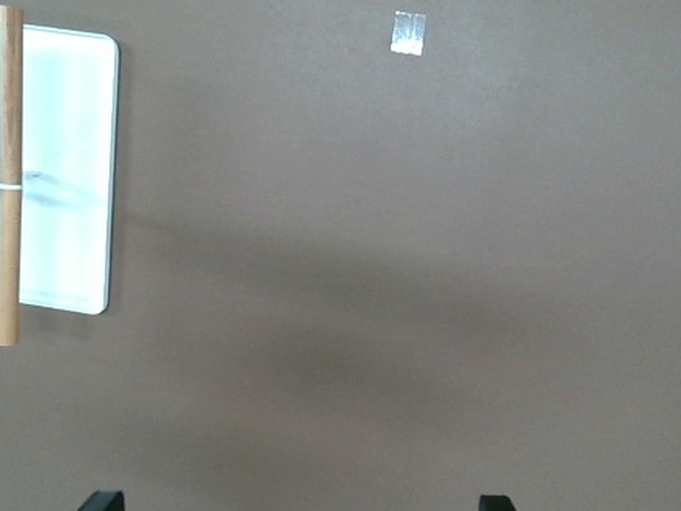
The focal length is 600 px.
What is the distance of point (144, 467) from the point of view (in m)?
0.570

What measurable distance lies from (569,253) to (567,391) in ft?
0.403

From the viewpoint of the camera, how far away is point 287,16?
1.578 ft

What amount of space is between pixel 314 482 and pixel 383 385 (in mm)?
120

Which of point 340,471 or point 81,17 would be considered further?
point 340,471

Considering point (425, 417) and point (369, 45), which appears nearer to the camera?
point (369, 45)

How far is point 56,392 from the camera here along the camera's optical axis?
0.564 meters

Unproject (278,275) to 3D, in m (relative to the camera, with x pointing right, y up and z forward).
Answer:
(-0.054, -0.018, 0.522)

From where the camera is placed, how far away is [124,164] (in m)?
0.516

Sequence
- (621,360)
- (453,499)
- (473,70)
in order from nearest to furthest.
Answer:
(473,70) < (621,360) < (453,499)

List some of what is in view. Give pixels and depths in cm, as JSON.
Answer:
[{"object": "white tray", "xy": [56, 169], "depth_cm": 51.6}]

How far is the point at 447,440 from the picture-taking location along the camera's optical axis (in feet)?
1.763

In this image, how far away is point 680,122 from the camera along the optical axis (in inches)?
18.49

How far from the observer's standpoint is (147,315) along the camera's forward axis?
54.0 centimetres

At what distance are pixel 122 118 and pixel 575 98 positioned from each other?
0.370 meters

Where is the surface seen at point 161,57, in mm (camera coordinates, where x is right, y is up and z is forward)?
(-147, 162, 496)

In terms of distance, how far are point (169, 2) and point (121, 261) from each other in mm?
221

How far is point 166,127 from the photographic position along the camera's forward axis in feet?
1.661
